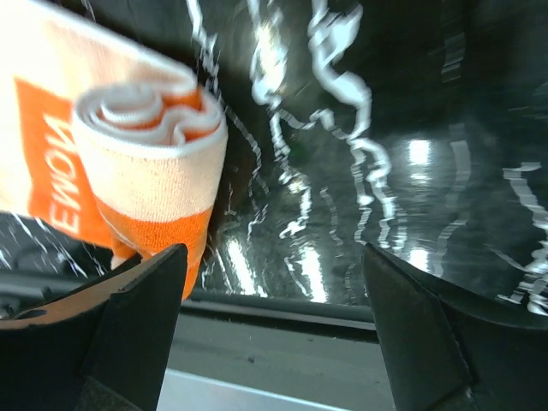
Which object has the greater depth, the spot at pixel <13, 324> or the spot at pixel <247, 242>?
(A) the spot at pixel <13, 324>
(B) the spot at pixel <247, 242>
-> (B)
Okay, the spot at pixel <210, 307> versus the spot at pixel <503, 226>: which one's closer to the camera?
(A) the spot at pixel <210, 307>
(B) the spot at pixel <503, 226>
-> (B)
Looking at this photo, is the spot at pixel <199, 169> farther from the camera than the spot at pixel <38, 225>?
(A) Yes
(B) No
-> (B)
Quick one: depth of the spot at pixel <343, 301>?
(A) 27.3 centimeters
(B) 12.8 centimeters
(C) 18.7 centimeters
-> (A)
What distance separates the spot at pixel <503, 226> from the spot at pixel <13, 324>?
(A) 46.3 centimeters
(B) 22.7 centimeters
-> (B)
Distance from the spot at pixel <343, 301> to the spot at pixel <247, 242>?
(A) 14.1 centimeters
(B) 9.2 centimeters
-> (B)
